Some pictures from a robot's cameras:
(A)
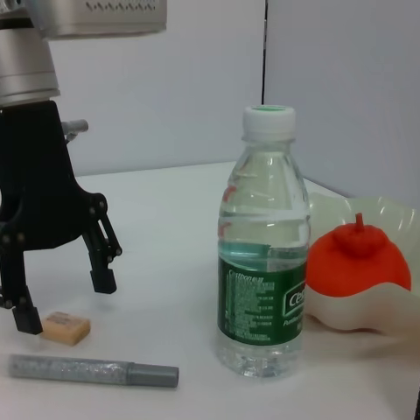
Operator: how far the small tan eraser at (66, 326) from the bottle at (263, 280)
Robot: 159mm.
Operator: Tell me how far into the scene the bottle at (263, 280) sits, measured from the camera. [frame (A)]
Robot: 329mm.
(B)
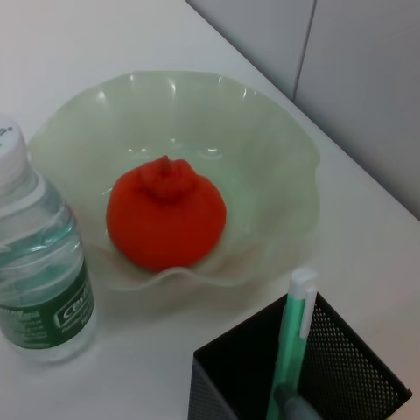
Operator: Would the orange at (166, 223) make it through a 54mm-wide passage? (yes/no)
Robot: No.
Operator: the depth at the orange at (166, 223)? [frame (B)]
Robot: 367mm.
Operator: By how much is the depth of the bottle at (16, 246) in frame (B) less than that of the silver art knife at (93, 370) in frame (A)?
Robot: 92mm.
